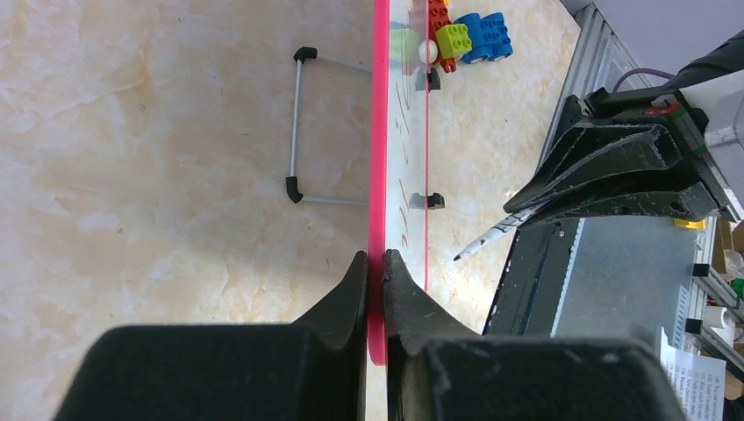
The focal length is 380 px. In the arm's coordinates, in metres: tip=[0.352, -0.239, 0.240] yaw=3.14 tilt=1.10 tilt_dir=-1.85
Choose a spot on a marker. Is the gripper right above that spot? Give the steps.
Marker: at (491, 235)
Going straight down, the gripper lands at: (259, 266)
Gap right in the picture ≈ 0.143 m
Gap up in the picture ≈ 0.023 m
Picture right, in the arm's axes = (cos(yaw), sin(yaw)) = (cos(3.14), sin(3.14)) = (-1.000, 0.002)
Picture up, in the arm's axes = (-sin(yaw), cos(yaw)) = (-0.002, -1.000)
Move = gap right × picture right + gap up × picture up = 0.143 × (-1.000, 0.002) + 0.023 × (-0.002, -1.000) = (-0.143, -0.023) m
Target = tip + move = (0.352, -0.239) + (-0.143, -0.023) = (0.209, -0.262) m
Length of the move = √((-0.143)² + (-0.023)²) = 0.145 m
Lined up (within 0.02 m)? 0.145 ≥ 0.02, so no
